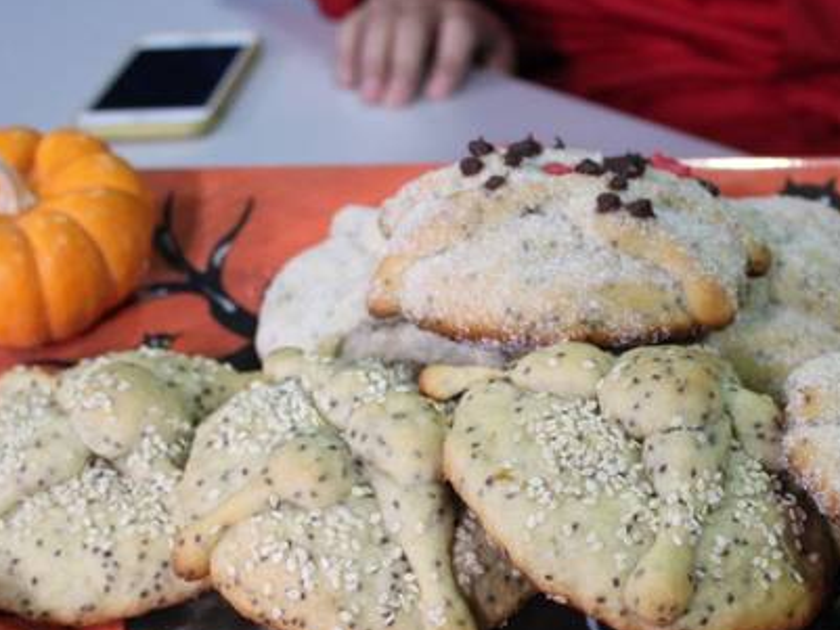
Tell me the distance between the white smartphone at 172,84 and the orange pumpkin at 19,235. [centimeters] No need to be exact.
Somewhere around 19 centimeters.

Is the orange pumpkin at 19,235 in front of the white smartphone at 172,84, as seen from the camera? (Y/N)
Y

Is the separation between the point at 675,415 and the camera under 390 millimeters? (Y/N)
N

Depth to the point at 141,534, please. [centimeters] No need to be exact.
About 70 centimeters.

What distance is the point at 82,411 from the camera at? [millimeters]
Roughly 712 millimeters from the viewpoint.

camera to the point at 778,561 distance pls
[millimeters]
Approximately 676 millimeters.

